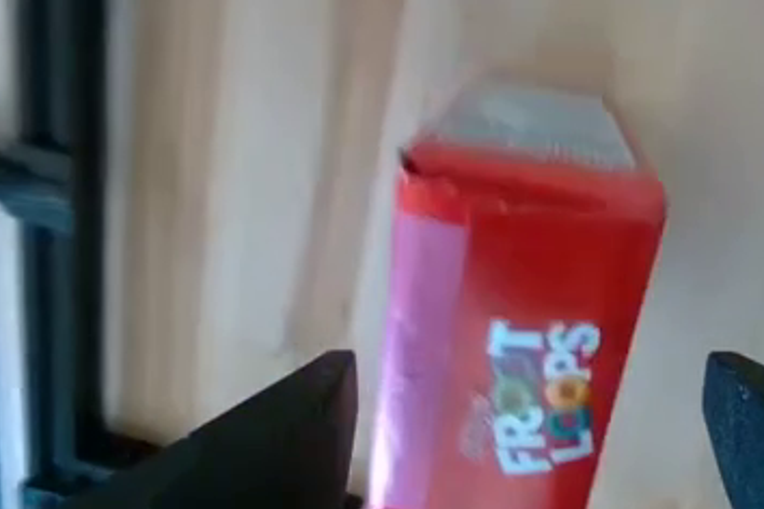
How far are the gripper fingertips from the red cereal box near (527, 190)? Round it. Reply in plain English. From the fingertips, the distance to the red cereal box near (527, 190) comes to 0.03 m.
